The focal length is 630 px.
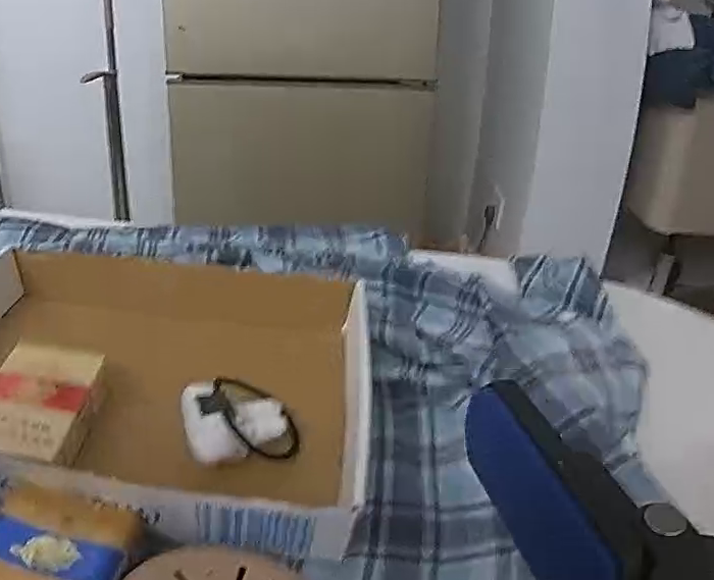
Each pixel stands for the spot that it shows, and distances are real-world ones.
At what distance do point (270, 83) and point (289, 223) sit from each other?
11.49 inches

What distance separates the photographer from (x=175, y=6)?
1.035m

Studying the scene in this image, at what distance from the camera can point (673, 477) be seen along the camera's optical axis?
1.043ft

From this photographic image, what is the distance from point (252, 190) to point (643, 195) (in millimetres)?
950

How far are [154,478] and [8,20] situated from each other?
1681mm

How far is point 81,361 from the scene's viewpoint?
1.036ft

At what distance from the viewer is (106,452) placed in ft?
0.957

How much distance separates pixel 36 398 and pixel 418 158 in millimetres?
1013

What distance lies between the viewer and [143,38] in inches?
59.52

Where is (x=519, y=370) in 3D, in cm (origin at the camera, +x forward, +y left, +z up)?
(32.7, -8.8, -4.4)

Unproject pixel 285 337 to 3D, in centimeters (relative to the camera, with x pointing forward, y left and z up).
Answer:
(39.6, 4.5, -3.0)

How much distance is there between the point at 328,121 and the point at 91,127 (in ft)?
2.826

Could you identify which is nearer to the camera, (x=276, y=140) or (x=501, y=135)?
(x=276, y=140)

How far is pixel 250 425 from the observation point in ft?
0.987

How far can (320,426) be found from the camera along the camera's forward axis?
333 millimetres

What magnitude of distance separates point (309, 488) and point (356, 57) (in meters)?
0.964

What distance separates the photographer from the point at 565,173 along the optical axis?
133.0 centimetres

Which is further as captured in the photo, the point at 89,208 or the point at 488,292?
the point at 89,208

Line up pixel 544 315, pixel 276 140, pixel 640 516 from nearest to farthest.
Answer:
pixel 640 516 → pixel 544 315 → pixel 276 140

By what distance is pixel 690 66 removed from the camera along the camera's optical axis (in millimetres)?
1164

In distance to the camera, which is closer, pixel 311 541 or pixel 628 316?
pixel 311 541

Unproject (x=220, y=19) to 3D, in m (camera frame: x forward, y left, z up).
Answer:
(1.053, 0.236, 0.494)

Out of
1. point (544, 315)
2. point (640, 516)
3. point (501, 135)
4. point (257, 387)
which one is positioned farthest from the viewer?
point (501, 135)
